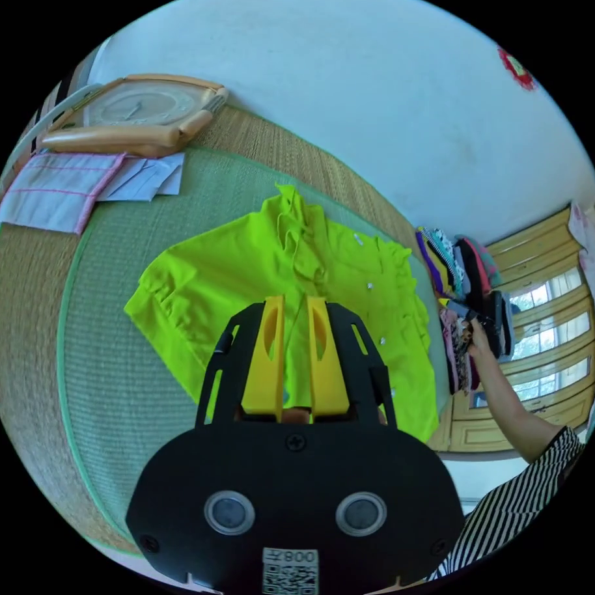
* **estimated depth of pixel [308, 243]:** 33.2 centimetres.
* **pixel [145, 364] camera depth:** 15.7 centimetres.
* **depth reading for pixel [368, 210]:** 59.6 centimetres.
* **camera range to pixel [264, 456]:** 4.1 centimetres.
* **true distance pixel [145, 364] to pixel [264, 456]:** 20.2 centimetres.
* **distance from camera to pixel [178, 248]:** 20.7 centimetres.
